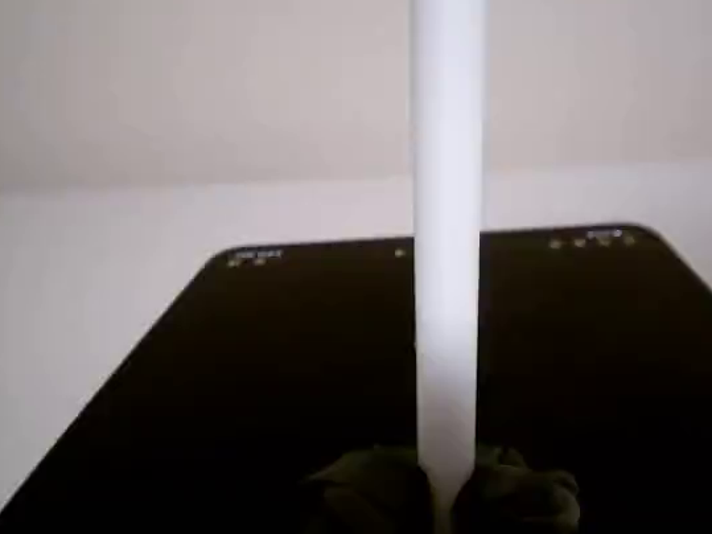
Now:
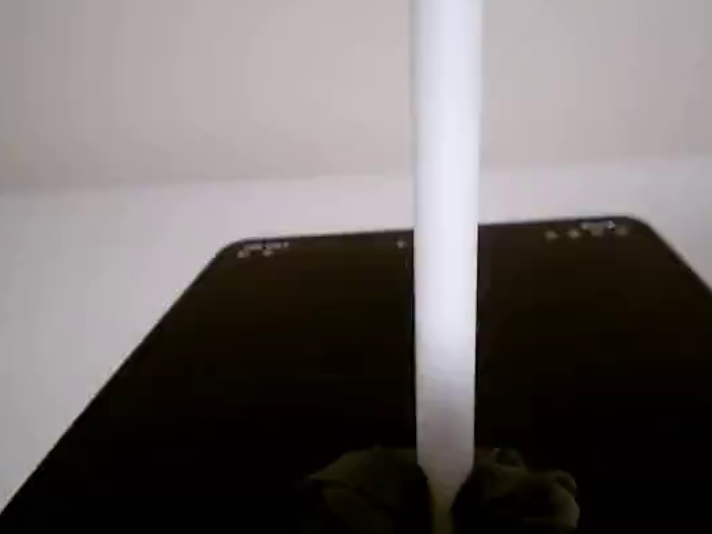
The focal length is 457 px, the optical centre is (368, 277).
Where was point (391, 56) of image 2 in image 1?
[390, 58]
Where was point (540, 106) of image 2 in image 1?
[542, 109]
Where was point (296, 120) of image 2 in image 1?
[293, 123]
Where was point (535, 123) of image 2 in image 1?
[536, 127]
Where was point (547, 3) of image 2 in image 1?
[549, 4]
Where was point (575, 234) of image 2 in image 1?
[580, 243]
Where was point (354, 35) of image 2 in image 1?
[352, 36]
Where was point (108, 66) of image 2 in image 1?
[102, 68]
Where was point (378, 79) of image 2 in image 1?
[377, 82]
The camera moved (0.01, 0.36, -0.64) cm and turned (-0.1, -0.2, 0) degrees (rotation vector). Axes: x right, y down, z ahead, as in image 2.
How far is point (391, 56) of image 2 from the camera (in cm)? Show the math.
Same point in image 1: (390, 58)
Lens distortion: small
Corrected for the turn = (390, 58) rotated by (0.1, 0.2, 0) degrees = (392, 57)
Disparity in x = 392 − 391 = 1 px, too small to triangulate
Depth ≈ 32.7 cm
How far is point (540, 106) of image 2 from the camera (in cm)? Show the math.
Same point in image 1: (542, 109)
Lens distortion: small
Corrected for the turn = (542, 109) rotated by (0.1, 0.2, 0) degrees = (544, 108)
Disparity in x = 544 − 540 = 4 px, too small to triangulate
Depth ≈ 33.0 cm
